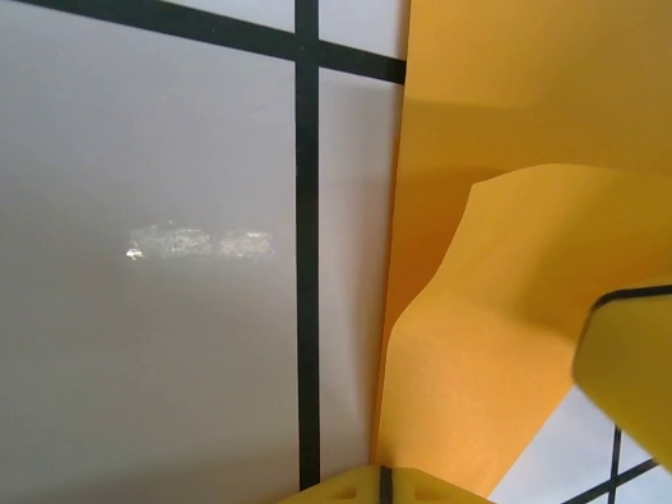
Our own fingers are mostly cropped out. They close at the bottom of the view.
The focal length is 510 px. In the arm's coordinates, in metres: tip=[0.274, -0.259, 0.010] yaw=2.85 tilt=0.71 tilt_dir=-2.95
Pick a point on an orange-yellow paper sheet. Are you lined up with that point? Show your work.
Orange-yellow paper sheet: pixel (573, 153)
Where the gripper would land if lowered straight down: (378, 487)
Offset right in the image: about 0.050 m
Offset up in the image: about 0.065 m
Image right, in the arm's axes = (cos(yaw), sin(yaw)) = (cos(2.85), sin(2.85)) = (-0.958, 0.287)
Image up, in the arm's axes = (-sin(yaw), cos(yaw)) = (-0.287, -0.958)
Move = offset right * image right + offset up * image up = 0.050 * (-0.958, 0.287) + 0.065 * (-0.287, -0.958) = (-0.067, -0.048) m
Target = tip + move = (0.274, -0.259) + (-0.067, -0.048) = (0.207, -0.307) m
Length of the move = sqrt((-0.067)^2 + (-0.048)^2) = 0.082 m
Lined up (within 0.02 m)? 0.082 >= 0.02, so no
